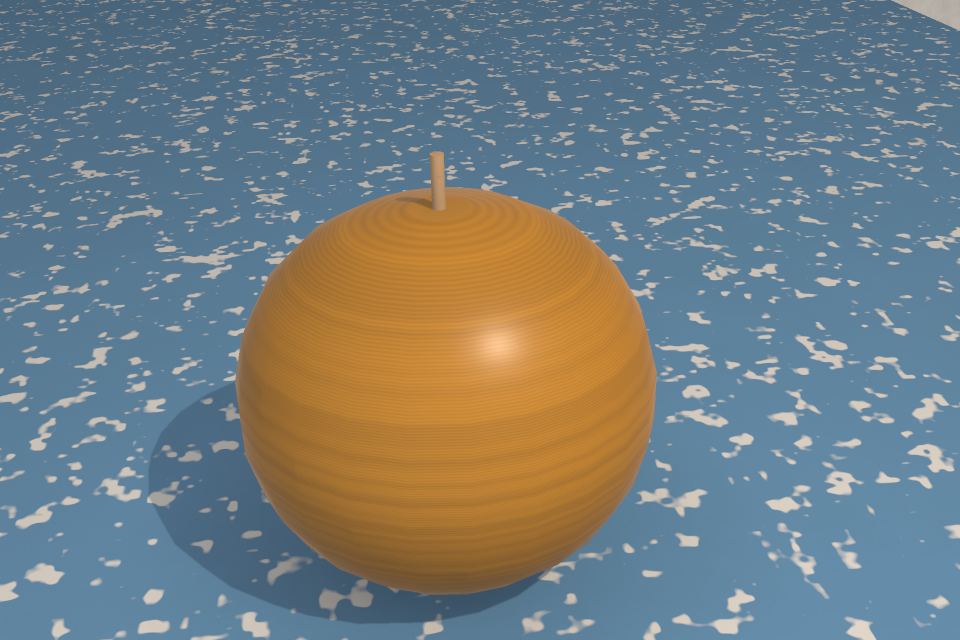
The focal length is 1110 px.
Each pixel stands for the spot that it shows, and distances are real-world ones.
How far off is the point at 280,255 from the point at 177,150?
12.8 centimetres

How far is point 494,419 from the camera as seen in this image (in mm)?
177

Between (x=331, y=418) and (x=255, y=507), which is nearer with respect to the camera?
(x=331, y=418)

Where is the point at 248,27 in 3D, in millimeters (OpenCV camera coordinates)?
(-141, -178, 676)

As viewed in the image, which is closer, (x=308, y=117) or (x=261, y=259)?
(x=261, y=259)

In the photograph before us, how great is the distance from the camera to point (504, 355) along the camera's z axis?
0.584 feet

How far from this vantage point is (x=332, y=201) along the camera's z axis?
41.0 centimetres

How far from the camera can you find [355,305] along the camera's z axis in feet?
0.598

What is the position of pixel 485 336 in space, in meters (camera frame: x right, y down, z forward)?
(0.001, 0.003, 0.178)

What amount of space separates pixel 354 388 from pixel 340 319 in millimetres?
12

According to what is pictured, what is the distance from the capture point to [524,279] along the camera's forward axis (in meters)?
0.185

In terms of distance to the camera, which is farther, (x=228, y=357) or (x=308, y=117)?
(x=308, y=117)

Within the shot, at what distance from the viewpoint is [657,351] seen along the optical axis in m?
0.302

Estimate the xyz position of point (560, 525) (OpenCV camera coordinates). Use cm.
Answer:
(1.4, 3.5, 19.0)

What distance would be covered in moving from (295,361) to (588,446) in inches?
2.00

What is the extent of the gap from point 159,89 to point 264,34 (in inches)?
4.78

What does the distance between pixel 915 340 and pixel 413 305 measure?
180mm

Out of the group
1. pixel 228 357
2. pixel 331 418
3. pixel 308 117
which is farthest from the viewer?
pixel 308 117

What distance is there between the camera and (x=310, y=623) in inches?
8.30

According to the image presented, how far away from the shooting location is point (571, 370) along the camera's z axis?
18.2 centimetres

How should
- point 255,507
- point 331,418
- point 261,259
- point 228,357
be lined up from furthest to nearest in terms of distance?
point 261,259 > point 228,357 > point 255,507 > point 331,418

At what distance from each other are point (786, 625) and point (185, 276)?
22.2 centimetres

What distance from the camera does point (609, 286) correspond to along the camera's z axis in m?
0.197
